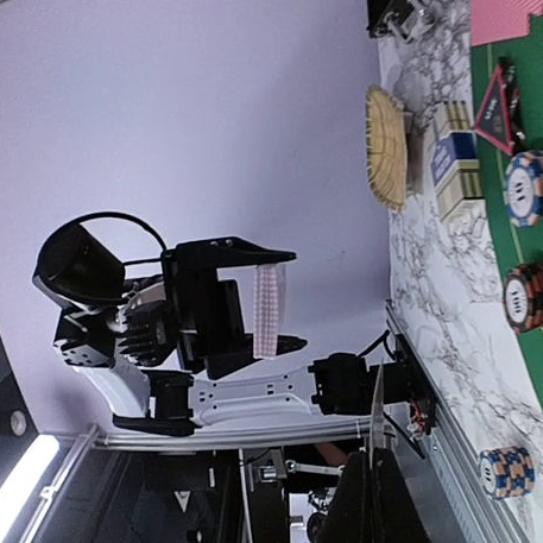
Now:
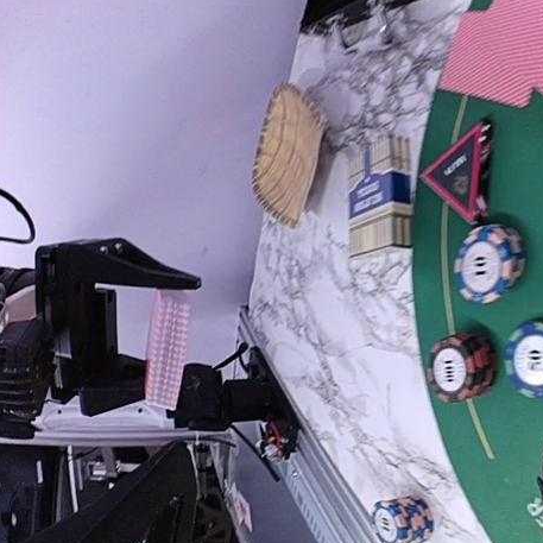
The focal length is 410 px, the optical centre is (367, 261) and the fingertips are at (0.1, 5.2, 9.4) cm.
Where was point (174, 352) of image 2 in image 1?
[270, 310]
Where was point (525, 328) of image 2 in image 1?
out of view
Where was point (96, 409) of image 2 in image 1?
[221, 372]
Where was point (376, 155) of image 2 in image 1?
[439, 122]
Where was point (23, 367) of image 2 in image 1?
[143, 324]
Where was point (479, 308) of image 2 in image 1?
[531, 234]
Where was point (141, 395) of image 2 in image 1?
[256, 355]
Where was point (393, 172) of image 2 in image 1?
[454, 133]
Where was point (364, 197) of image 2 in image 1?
[439, 164]
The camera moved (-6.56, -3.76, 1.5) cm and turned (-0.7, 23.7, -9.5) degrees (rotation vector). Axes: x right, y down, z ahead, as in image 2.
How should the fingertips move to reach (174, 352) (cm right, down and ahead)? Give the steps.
Match in image 1: (270, 310)
Lens distortion: too large to triangulate
Depth ~ 19.4 cm
Right of the camera ~ -10.0 cm
Down from the camera ~ 4.8 cm
From the fingertips = (right, down, depth) - fingertips = (-10.0, 4.8, 19.4) - (0.1, 5.2, 9.4) = (-10.1, -0.4, 10.0) cm
Between the fingers? no
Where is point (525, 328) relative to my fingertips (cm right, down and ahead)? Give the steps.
Match in image 1: out of view, so can't triangulate
Depth ~ 20.2 cm
Right of the camera ~ 8.3 cm
Down from the camera ~ 3.5 cm
From the fingertips = (right, down, depth) - fingertips = (8.3, 3.5, 20.2) - (0.1, 5.2, 9.4) = (8.2, -1.7, 10.8) cm
Between the fingers? no
